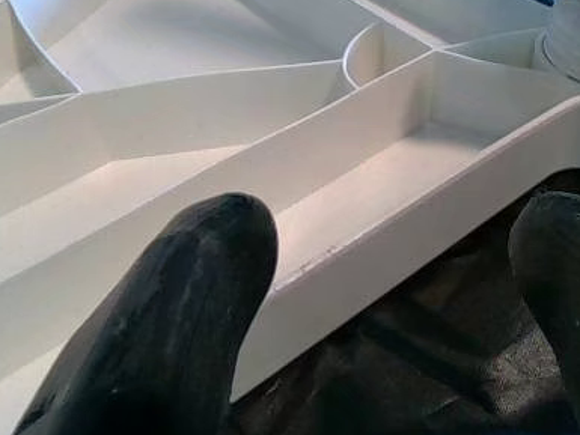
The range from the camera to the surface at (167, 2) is 31 centimeters.
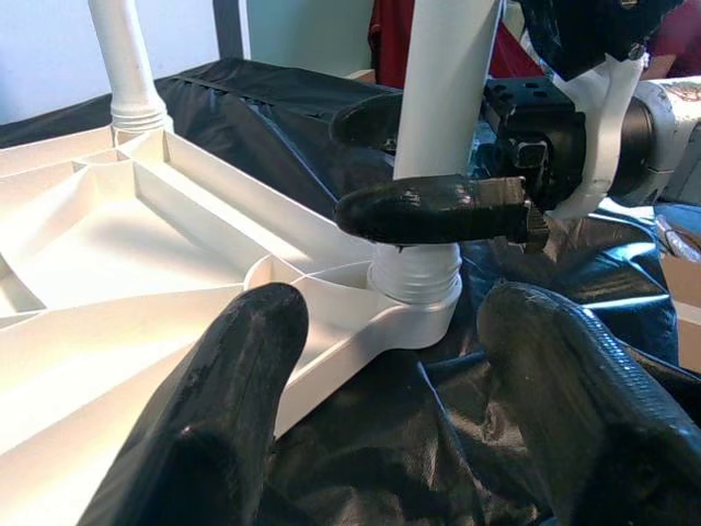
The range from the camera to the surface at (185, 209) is 31 centimeters.
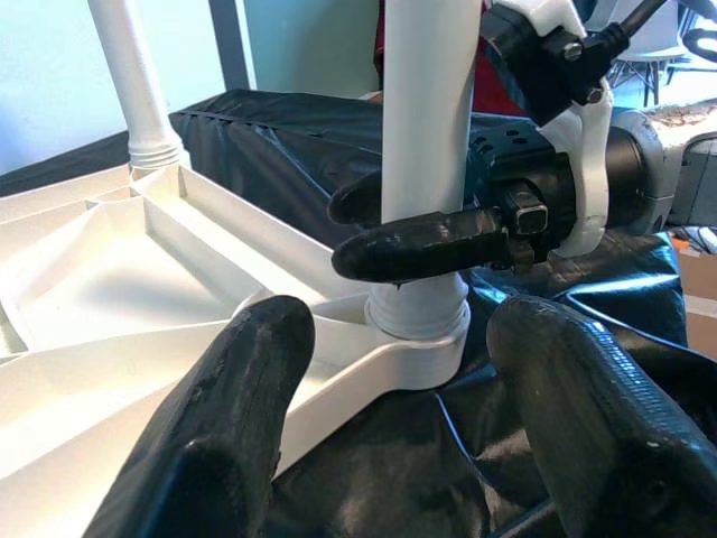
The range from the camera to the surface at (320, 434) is 21 centimeters.
